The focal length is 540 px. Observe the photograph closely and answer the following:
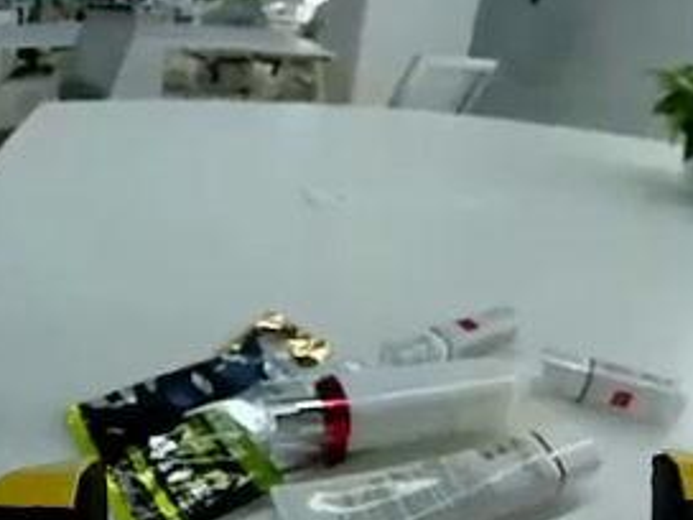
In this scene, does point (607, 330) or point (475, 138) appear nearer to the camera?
point (607, 330)

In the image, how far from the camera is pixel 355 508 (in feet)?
0.839

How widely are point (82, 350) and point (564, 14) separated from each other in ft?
10.785

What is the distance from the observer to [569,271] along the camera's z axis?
57.5 cm

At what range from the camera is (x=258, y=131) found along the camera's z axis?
928mm

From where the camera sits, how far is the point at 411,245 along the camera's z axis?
582 mm

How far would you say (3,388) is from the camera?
0.300 meters

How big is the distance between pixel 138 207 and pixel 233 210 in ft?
0.359

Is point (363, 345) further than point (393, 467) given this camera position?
Yes

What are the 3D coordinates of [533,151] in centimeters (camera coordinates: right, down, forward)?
(40.5, -23.2, 110.2)

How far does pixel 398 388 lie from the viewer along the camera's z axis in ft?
1.020

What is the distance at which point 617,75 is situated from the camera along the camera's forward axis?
2.571 metres

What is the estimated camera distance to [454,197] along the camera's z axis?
0.742 meters

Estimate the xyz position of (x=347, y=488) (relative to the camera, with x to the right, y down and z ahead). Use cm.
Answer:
(0.0, 12.1, 26.8)

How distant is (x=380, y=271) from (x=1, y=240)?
15.28 inches

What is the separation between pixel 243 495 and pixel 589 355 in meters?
0.313

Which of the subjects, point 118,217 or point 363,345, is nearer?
point 363,345
